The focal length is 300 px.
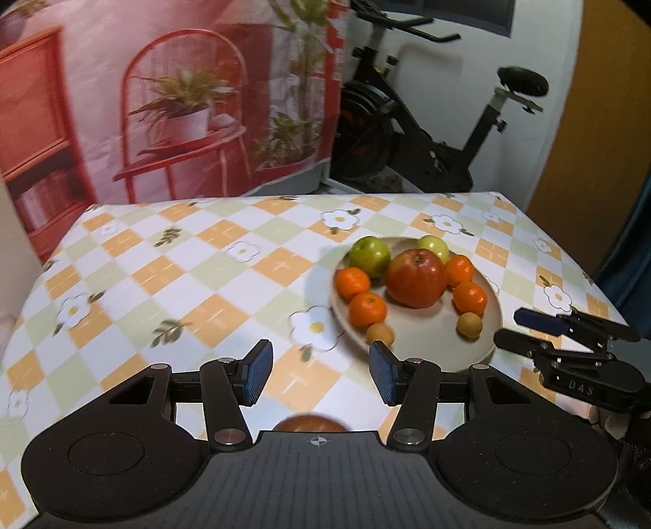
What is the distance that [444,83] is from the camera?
1.141 metres

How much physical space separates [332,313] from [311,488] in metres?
0.274

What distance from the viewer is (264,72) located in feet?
2.682

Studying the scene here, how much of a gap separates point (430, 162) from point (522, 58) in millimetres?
700

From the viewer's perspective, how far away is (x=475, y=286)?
0.309 meters

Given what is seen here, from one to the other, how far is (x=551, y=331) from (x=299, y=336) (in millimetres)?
245

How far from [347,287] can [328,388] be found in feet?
0.343

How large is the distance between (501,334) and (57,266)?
1.850 ft

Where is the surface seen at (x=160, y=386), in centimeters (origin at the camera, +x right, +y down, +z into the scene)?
(-4.9, 3.4, 8.0)

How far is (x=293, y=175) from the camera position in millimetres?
1218

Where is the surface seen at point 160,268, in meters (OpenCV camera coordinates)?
(-0.199, -0.008, 0.346)

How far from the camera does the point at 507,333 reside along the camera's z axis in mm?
219

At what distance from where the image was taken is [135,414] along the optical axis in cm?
6.1

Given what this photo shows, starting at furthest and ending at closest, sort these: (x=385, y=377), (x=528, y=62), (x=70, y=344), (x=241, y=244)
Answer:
(x=528, y=62) > (x=241, y=244) > (x=70, y=344) > (x=385, y=377)

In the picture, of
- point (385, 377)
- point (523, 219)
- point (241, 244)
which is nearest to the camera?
point (385, 377)

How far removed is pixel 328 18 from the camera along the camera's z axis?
2.779 ft

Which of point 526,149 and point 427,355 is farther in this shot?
point 526,149

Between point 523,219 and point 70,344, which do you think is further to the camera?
point 523,219

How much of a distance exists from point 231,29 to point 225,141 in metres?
0.365

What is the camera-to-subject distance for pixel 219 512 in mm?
37

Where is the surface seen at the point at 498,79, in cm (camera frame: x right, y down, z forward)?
(79.7, -87.0, 96.7)

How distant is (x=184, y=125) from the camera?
0.711 metres

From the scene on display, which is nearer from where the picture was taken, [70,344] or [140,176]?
[70,344]
